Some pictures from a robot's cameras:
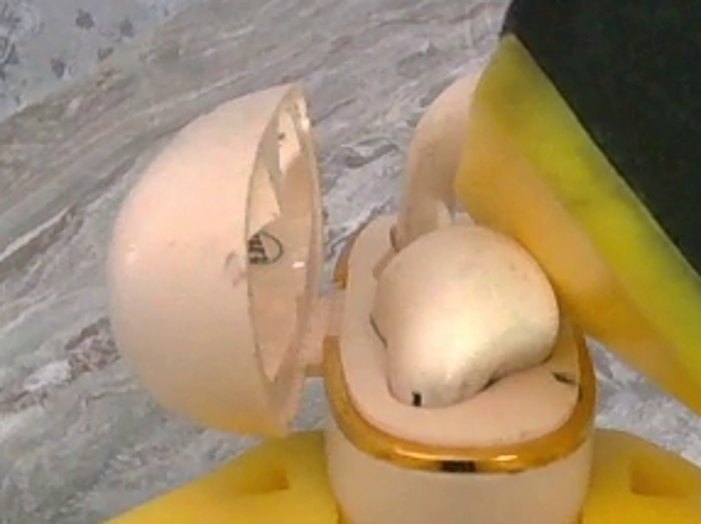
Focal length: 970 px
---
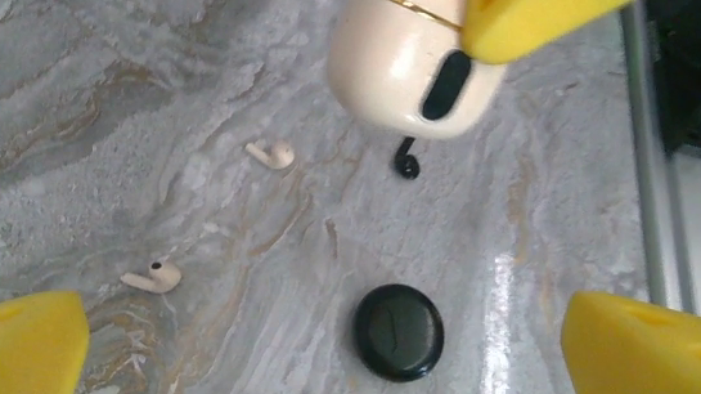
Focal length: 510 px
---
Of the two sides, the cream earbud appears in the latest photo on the left.
